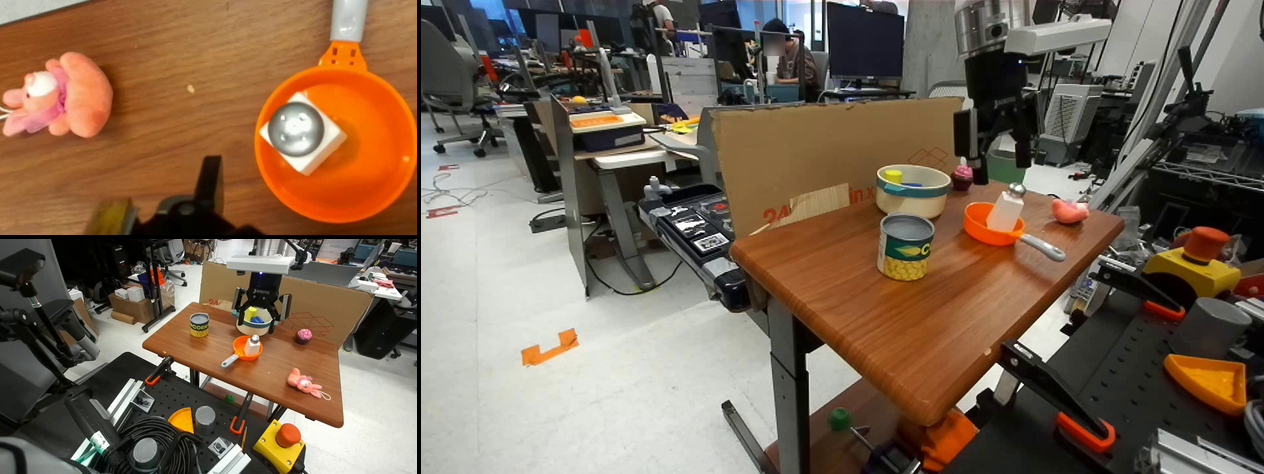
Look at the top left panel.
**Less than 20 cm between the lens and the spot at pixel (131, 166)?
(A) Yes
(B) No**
(B)

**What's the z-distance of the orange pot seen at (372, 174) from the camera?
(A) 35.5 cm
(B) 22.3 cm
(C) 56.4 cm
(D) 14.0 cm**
(B)

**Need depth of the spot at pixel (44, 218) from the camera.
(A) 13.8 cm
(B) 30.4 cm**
(B)

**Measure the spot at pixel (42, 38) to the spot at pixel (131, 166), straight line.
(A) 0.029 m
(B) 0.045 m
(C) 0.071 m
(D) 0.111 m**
(D)

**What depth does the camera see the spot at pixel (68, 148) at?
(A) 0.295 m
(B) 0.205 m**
(A)

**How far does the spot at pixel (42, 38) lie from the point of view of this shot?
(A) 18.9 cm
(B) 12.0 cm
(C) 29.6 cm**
(C)

